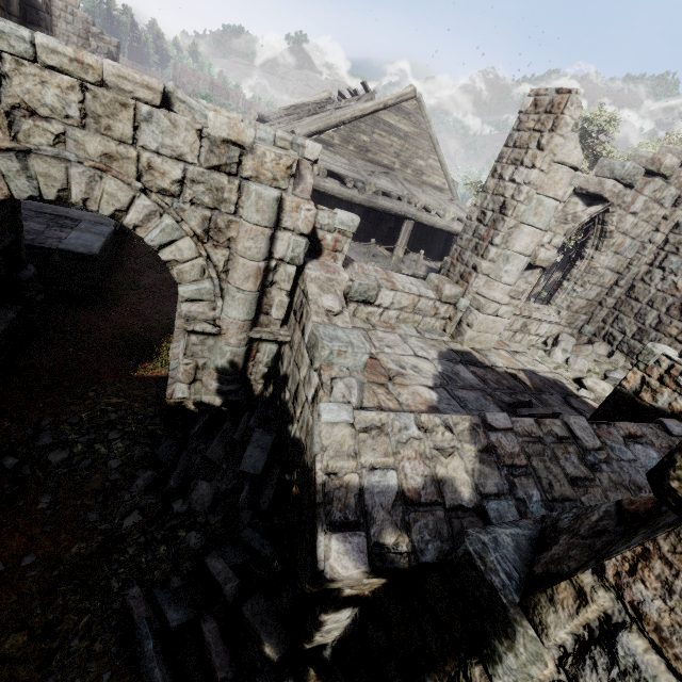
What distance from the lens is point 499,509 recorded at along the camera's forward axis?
2799 mm

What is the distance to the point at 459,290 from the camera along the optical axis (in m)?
8.31

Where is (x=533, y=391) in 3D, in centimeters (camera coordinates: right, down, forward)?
(421, 111, 747)

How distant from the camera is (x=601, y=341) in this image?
10.6 metres

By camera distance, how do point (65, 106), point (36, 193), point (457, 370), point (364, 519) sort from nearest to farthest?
point (364, 519) < point (65, 106) < point (36, 193) < point (457, 370)

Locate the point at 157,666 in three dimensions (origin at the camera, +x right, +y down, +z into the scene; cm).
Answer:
(-175, 309, 324)

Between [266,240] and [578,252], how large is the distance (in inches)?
373

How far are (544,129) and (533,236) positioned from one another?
207 centimetres

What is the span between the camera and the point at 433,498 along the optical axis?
2.79m

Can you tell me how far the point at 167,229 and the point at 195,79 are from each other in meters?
78.3

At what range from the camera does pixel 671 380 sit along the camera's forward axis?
4.65m

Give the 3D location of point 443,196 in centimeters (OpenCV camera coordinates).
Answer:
(485, -681, 1608)

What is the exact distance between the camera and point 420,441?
124 inches

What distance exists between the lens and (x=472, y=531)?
83.9 inches

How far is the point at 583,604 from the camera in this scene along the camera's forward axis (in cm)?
152

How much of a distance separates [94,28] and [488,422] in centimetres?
2965

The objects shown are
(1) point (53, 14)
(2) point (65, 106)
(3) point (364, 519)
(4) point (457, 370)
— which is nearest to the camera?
(3) point (364, 519)

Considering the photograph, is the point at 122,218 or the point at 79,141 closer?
the point at 79,141

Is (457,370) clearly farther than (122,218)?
Yes

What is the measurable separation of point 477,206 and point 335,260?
4.19 metres

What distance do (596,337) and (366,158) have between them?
10.8 m

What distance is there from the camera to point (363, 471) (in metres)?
2.83

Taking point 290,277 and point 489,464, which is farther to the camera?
point 290,277
